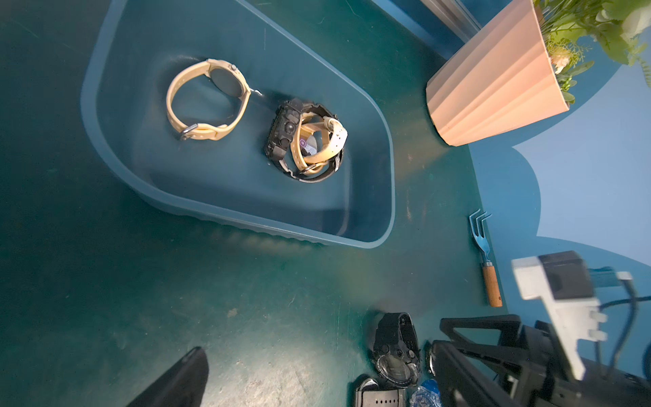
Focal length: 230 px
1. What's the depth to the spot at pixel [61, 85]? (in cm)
It's about 15.4 centimeters away.
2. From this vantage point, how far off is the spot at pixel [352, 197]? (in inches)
Looks like 11.2 inches.
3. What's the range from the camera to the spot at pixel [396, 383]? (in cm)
The camera is 25.3 centimeters from the spot at pixel [396, 383].
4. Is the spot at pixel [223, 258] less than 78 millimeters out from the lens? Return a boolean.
false
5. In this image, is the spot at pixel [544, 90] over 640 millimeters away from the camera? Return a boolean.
false
